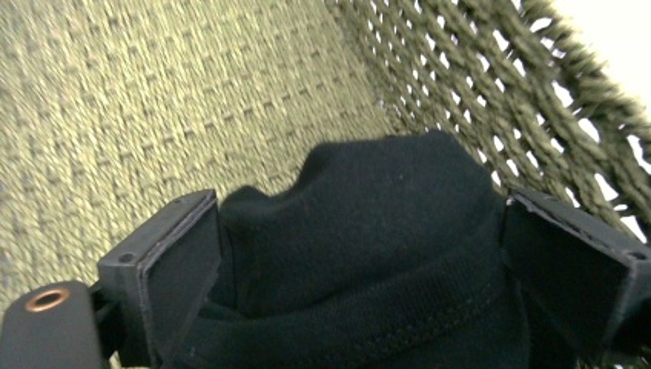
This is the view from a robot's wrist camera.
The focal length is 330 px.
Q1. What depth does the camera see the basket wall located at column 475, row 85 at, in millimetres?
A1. 131 mm

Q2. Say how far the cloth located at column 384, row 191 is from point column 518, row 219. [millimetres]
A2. 35 mm

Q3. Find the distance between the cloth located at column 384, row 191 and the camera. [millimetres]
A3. 89 mm

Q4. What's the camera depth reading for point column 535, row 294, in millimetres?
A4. 81 mm

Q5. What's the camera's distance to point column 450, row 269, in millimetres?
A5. 83 mm

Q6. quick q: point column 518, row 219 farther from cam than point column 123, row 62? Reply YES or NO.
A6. NO

